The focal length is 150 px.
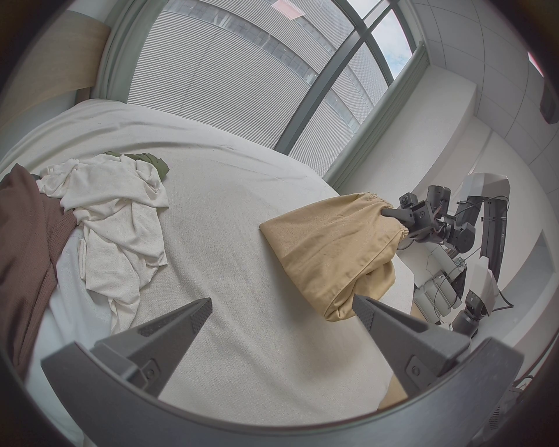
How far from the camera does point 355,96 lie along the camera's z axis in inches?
46.06

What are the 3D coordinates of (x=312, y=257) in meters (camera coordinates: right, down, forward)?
(0.049, 0.050, 0.218)

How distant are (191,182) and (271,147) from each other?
1242 mm

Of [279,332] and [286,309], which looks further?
[286,309]

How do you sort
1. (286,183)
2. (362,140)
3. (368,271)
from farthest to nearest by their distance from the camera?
(362,140), (286,183), (368,271)

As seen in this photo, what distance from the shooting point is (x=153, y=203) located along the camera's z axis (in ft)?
0.652

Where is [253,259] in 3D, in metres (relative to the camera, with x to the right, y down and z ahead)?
(-0.048, 0.065, 0.271)

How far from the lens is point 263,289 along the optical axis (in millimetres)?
236

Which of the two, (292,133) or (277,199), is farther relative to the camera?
(292,133)

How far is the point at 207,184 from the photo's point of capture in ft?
1.157

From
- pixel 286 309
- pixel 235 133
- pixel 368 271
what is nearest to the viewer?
pixel 368 271

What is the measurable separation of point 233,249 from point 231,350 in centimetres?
16.1

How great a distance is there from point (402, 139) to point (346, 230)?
213.9 cm

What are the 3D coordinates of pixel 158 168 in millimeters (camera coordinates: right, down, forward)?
(-254, -117, 252)

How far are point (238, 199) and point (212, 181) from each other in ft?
0.293

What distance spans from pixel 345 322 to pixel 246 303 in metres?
0.211

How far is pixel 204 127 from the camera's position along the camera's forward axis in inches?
29.61

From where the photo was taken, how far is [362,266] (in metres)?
0.165

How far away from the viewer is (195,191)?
0.310 metres

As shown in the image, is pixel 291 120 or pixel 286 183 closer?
pixel 286 183

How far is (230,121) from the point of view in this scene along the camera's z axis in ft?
3.334

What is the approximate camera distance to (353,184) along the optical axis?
6.222ft

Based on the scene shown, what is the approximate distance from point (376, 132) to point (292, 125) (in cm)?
113.0
